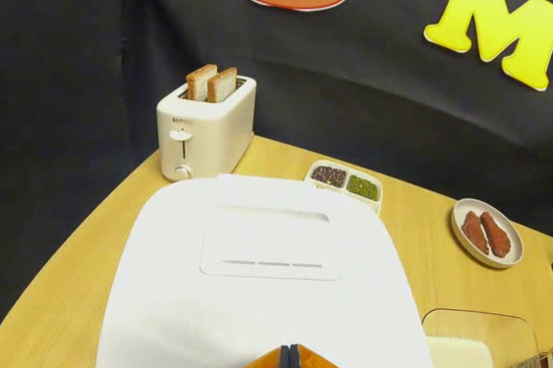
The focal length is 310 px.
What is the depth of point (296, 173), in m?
0.573
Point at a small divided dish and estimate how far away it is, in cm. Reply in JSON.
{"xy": [330, 176], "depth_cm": 56.0}
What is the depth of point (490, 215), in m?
0.572
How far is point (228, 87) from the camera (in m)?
0.450
